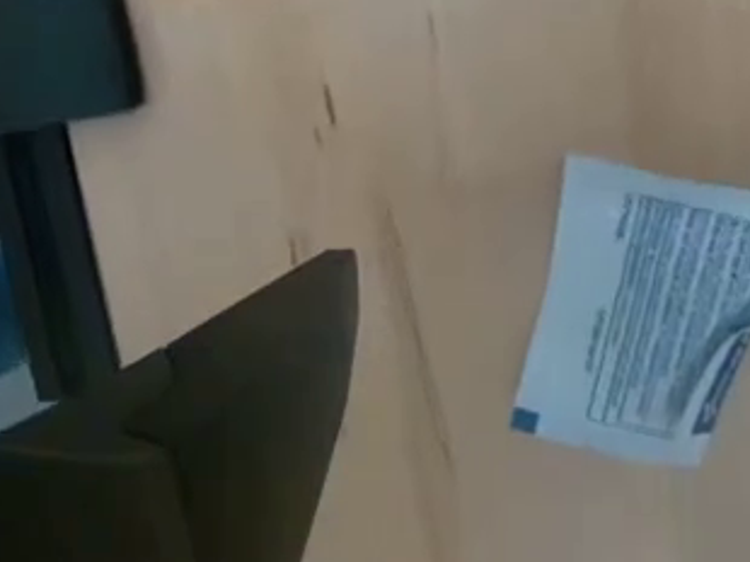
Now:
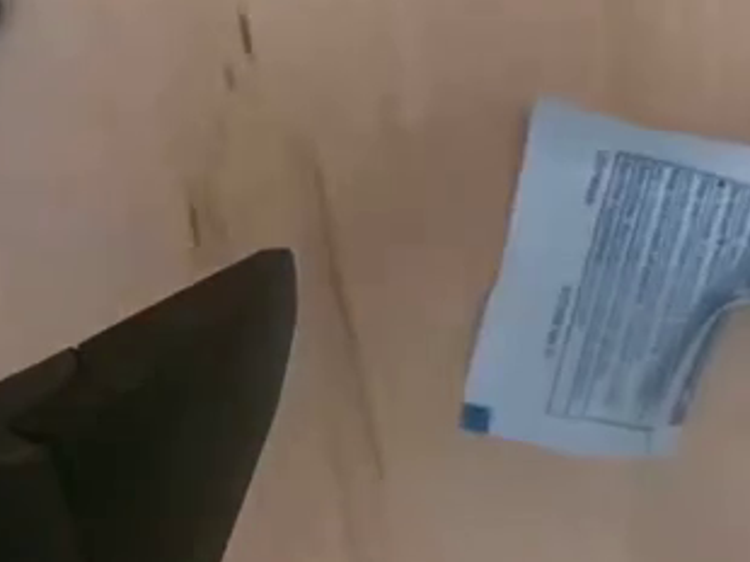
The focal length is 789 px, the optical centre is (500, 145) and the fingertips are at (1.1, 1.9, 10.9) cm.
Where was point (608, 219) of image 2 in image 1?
[636, 252]
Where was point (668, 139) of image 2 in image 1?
[685, 186]
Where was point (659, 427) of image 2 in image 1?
[684, 434]
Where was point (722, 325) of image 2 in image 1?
[742, 347]
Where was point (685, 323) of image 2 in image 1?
[705, 344]
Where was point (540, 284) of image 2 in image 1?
[579, 309]
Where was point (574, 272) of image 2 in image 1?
[608, 297]
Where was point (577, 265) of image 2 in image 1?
[610, 291]
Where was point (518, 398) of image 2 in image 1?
[562, 406]
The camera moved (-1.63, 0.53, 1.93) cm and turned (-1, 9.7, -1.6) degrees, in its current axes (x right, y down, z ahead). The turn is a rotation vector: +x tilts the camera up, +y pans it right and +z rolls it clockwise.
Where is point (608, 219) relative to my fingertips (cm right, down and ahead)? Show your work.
Match in image 1: (636, 252)
Lens distortion: small
Without the rotation = (636, 252) rotated by (1, -9.7, 1.6) degrees = (498, 238)
Shift in x = 498 - 608 = -110 px
Pixels from centre = 498 - 500 = -2 px
Depth = (focal length × move right - pixels from centre × move ahead) / shift = (789 × (-1.63) - (-2) × 1.93) / (-110) = (-1286.07 - (-3.86)) / (-110) = -1282.21 / (-110) = 11.7 cm
Right of the camera = (x - centre x) × depth / focal length = (608 - 500) × 11.7 / 789 = 1.6 cm
Down from the camera = (y - centre y) × depth / focal length = (219 - 145) × 11.7 / 789 = 1.1 cm
From the fingertips = (right, down, depth) - fingertips = (1.6, 1.1, 11.7) - (1.1, 1.9, 10.9) = (0.5, -0.8, 0.8) cm
Is that point where the fingertips would close? maybe
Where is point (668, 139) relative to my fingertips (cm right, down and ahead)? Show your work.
Match in image 1: (685, 186)
Lens distortion: small
Without the rotation = (685, 186) rotated by (1, -9.7, 1.6) degrees = (547, 175)
Shift in x = 547 - 668 = -121 px
Pixels from centre = 547 - 500 = 47 px
Depth = (focal length × move right - pixels from centre × move ahead) / shift = (789 × (-1.63) - 47 × 1.93) / (-121) = (-1286.07 - 90.71) / (-121) = -1376.78 / (-121) = 11.4 cm
Right of the camera = (x - centre x) × depth / focal length = (668 - 500) × 11.4 / 789 = 2.4 cm
Down from the camera = (y - centre y) × depth / focal length = (139 - 145) × 11.4 / 789 = -0.1 cm
From the fingertips = (right, down, depth) - fingertips = (2.4, -0.1, 11.4) - (1.1, 1.9, 10.9) = (1.3, -2.0, 0.5) cm
Is that point where the fingertips would close? maybe
